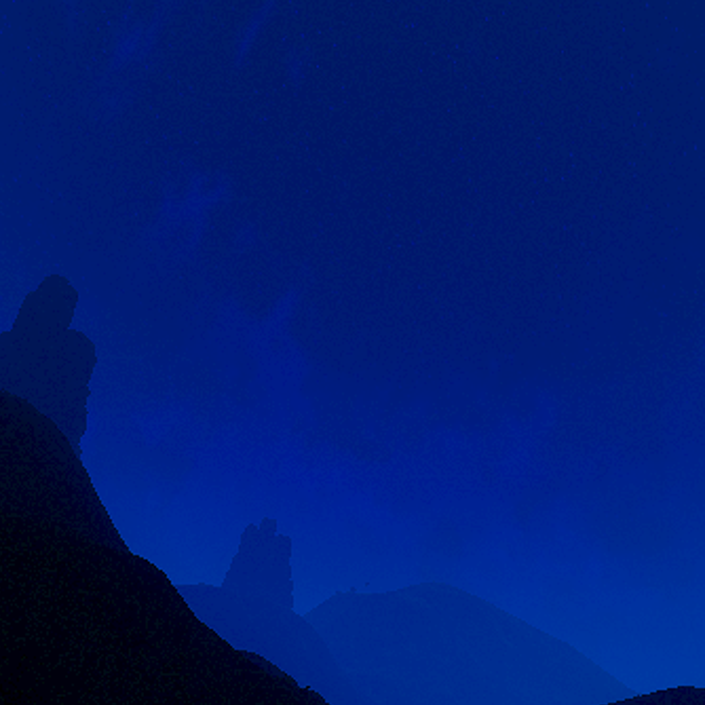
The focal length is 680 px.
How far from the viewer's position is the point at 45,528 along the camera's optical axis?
2519 cm

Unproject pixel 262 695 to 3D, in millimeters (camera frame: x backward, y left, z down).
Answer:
(-26208, 3704, 14032)

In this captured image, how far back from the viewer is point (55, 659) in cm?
1951

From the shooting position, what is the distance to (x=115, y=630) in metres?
23.3

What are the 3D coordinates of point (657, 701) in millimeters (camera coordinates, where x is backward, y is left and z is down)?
(-38828, -17351, 20160)

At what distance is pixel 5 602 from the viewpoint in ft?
64.3

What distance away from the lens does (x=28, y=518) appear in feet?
90.5

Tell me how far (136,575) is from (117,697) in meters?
5.86

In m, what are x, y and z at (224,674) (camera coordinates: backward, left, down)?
(-26.16, 5.26, 13.17)

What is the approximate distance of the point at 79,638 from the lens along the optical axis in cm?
2147

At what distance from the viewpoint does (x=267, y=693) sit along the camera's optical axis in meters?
26.5

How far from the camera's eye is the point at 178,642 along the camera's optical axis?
2575cm

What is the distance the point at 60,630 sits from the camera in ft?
68.2
